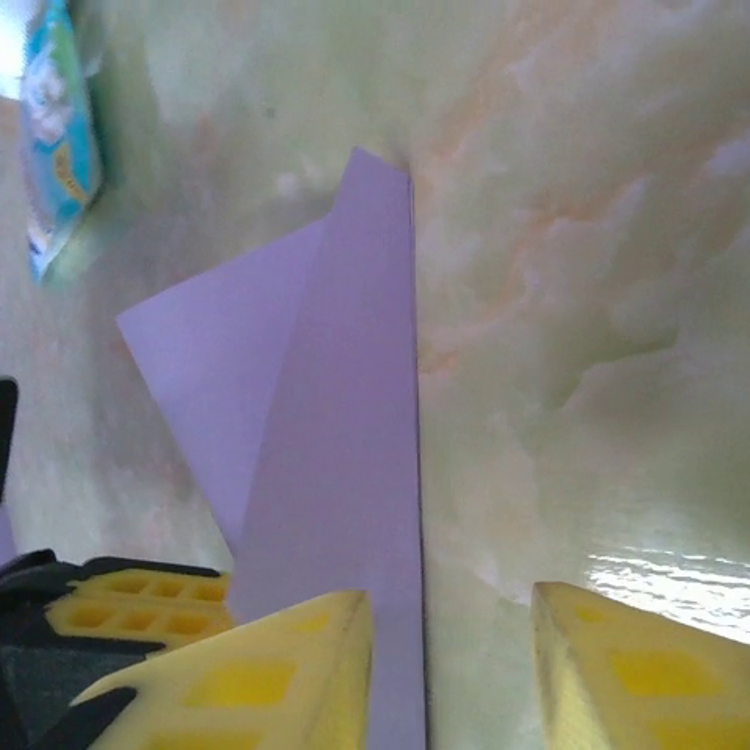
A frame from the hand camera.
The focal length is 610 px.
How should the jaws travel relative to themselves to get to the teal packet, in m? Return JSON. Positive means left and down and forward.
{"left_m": 0.160, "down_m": -0.049, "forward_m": 0.197}

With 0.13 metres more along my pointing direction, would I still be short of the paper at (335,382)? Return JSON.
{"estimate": false}

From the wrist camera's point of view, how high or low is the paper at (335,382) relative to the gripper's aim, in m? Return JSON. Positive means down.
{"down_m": -0.006}

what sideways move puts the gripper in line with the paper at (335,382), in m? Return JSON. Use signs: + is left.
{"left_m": 0.028}

